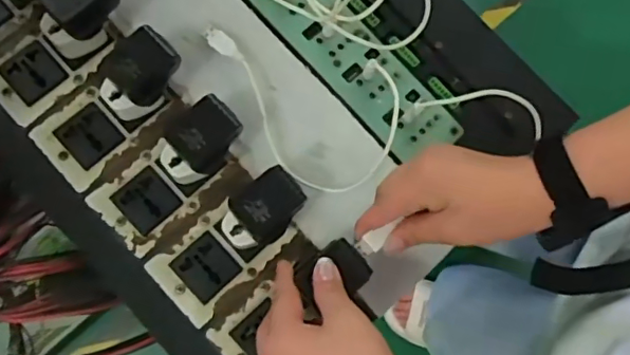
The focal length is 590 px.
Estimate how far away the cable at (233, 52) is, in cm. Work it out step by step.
Edges: (207, 42), (394, 83)
Actual size ≈ 15.6 cm
Apparent size = √((394 − 207)² + (83 − 42)²) = 191 px
Depth = focal length × actual size / apparent size = 590 × 15.6 / 191 = 48.2 cm
